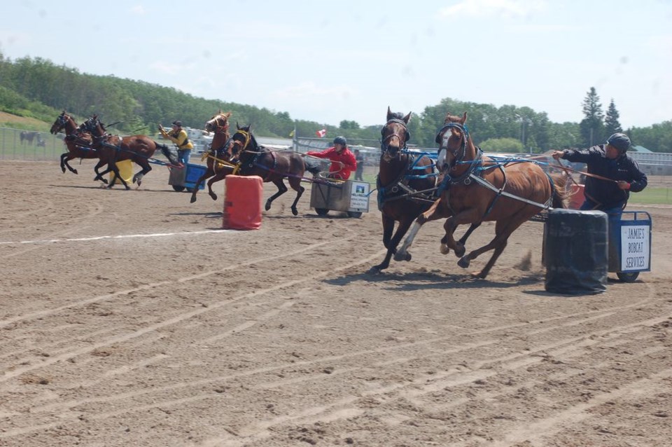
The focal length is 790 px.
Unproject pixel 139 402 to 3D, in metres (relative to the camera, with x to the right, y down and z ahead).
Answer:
(-1.35, 1.23, 5.44)

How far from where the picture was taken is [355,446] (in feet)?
15.7

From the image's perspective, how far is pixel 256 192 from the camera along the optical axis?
1525cm

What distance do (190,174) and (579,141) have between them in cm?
2556

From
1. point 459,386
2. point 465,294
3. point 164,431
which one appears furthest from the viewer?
point 465,294

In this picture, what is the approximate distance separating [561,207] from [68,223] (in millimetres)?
9217

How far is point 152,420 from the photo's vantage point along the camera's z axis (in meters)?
5.11

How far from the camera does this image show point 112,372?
6094mm

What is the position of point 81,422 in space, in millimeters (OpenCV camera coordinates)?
(-1612, 1262, 5031)

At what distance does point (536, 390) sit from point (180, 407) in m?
2.63

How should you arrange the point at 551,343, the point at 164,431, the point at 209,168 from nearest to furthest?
the point at 164,431
the point at 551,343
the point at 209,168

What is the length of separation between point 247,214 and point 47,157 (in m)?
34.5

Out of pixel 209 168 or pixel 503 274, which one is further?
pixel 209 168

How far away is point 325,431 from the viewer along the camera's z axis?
5.03 meters

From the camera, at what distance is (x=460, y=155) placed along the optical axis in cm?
1094

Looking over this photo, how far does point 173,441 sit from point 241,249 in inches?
325

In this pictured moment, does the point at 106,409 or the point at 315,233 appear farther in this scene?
the point at 315,233

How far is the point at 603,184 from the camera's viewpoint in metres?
11.8

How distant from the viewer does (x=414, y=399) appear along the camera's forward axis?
18.7 feet

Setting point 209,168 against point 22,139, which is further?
point 22,139

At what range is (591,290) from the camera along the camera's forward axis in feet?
34.6

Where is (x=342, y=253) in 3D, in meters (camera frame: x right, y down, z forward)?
(0.11, 0.51, 13.52)

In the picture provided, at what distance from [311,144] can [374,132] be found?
75.9 ft
